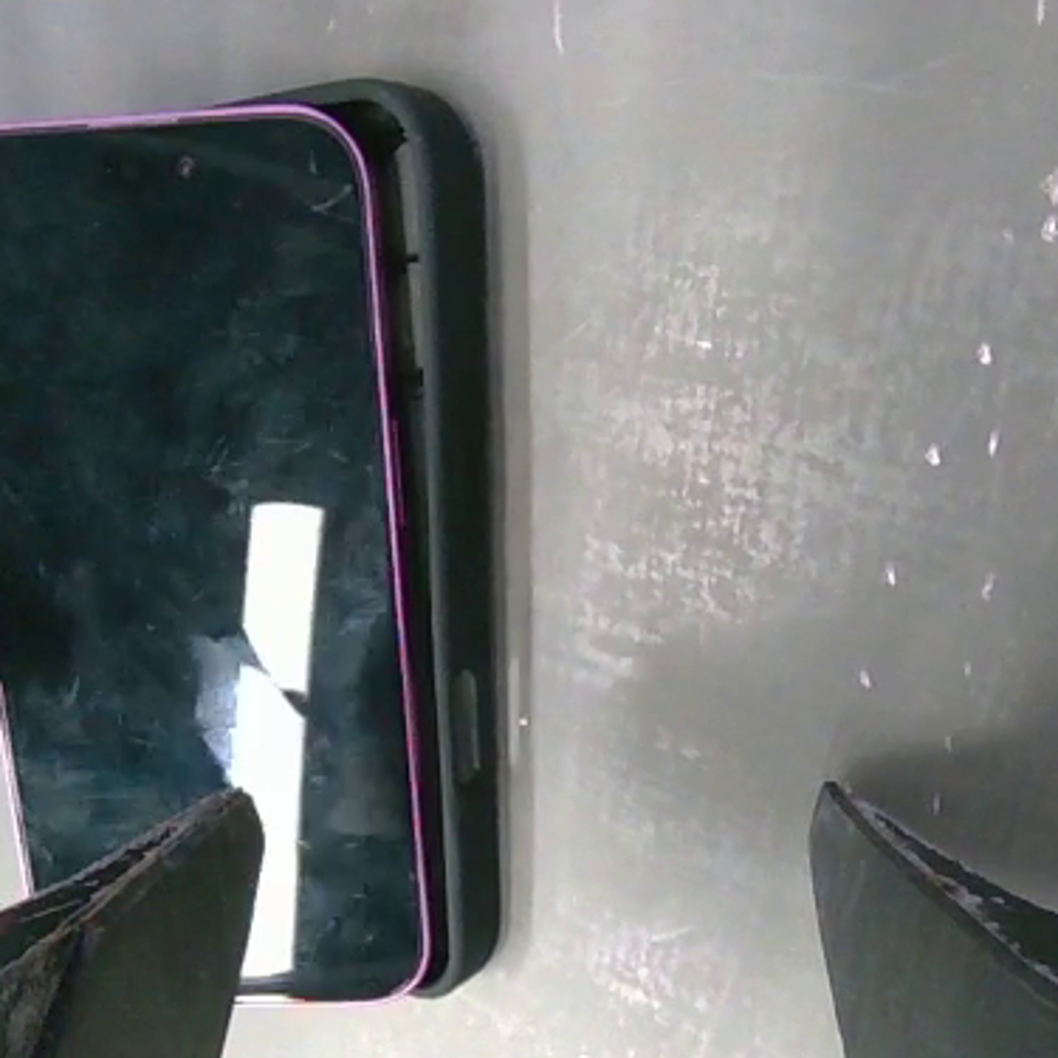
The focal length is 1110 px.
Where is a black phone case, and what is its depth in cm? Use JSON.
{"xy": [416, 142], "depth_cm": 15.5}
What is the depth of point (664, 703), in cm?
16.5
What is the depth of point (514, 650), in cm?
18.0
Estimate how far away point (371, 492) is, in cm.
16.6
